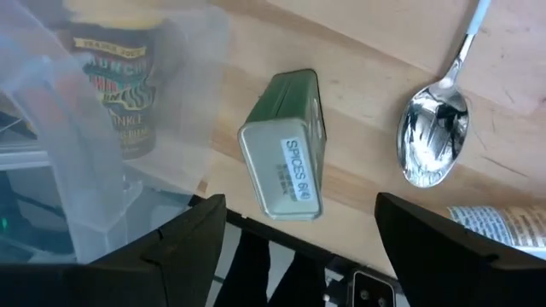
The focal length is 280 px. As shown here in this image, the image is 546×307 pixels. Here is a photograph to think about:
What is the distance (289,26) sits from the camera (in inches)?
6.77

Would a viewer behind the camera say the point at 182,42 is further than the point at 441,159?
Yes

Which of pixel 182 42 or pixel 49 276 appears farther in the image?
pixel 182 42

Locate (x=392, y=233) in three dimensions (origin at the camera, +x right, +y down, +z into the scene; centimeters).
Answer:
(3.9, 2.6, 9.1)

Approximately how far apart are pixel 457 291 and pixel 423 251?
0.01 m

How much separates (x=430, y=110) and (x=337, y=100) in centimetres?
5.8

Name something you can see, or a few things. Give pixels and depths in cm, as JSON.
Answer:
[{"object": "spoon", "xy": [435, 136], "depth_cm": 16.4}, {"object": "green spice tin", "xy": [286, 158], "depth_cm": 12.9}]

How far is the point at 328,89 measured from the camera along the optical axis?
18.9 cm

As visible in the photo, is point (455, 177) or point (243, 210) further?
point (243, 210)

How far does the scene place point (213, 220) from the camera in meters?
0.09

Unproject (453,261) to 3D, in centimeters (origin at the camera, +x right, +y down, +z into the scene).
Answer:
(4.2, 2.5, 6.5)

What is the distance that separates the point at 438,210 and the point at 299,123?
153mm

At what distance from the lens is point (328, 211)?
0.25m

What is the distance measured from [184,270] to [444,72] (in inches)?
6.98

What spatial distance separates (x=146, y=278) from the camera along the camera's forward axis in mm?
55

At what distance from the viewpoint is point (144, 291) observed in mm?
55

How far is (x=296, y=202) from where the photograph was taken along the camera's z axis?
142 millimetres

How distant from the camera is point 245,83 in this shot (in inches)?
7.89
